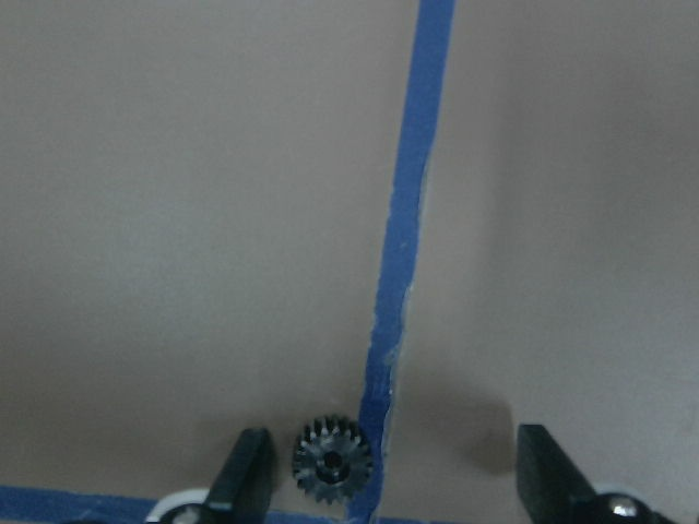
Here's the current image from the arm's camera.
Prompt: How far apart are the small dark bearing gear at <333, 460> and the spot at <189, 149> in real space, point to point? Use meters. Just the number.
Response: 0.095

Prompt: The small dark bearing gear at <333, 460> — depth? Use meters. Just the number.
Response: 0.143

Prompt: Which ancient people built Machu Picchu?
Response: The Inca

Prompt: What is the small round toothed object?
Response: It is a small dark gear with a hole in its centre.

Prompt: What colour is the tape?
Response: The tape is blue.

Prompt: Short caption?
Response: A small part between two gripper fingers

